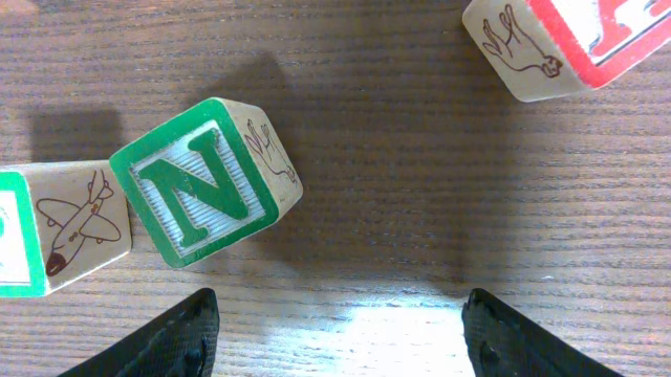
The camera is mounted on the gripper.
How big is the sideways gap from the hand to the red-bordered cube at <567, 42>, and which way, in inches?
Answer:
1.7 inches to the right
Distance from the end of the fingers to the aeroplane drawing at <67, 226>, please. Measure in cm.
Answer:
7.1 centimetres
